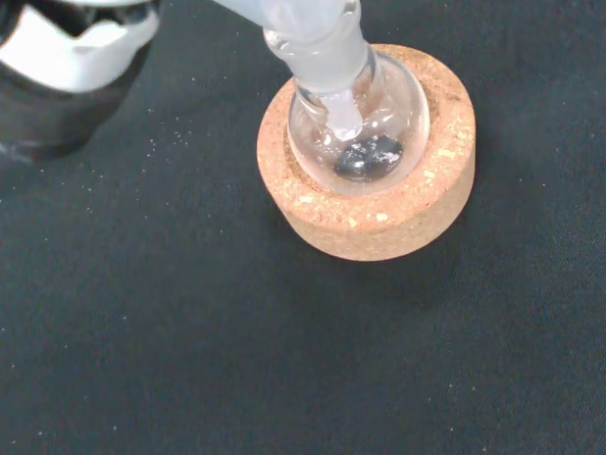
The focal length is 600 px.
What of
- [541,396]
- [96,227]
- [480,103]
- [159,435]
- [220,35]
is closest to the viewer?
[541,396]

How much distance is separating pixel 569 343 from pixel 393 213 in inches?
2.78

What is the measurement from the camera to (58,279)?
0.839 feet

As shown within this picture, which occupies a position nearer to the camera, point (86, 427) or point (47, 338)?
point (86, 427)

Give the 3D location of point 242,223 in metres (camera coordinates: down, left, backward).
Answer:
(-0.002, 0.025, -0.245)

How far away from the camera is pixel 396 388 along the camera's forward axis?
20.2 cm

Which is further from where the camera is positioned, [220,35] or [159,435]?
[220,35]

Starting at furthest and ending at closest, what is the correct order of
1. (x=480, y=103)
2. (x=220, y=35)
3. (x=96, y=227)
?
1. (x=220, y=35)
2. (x=96, y=227)
3. (x=480, y=103)

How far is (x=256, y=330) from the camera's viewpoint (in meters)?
0.224

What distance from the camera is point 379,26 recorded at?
27.1cm

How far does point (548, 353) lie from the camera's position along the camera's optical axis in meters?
0.195

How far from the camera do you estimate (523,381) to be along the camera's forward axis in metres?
0.194

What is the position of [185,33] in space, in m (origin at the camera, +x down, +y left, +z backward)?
(-0.096, 0.058, -0.300)

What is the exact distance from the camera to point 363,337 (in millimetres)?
213

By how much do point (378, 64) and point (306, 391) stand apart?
113 millimetres

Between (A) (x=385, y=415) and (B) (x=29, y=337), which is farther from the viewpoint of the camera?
(B) (x=29, y=337)

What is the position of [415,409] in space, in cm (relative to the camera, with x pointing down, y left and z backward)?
(6.0, -3.7, -19.8)

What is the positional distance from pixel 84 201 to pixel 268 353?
0.114 metres

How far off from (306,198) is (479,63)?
0.330ft

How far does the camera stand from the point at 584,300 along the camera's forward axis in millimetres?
200

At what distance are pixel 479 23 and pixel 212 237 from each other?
5.75 inches

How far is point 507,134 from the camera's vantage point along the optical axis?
233 mm

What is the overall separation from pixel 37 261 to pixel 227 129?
0.100 metres
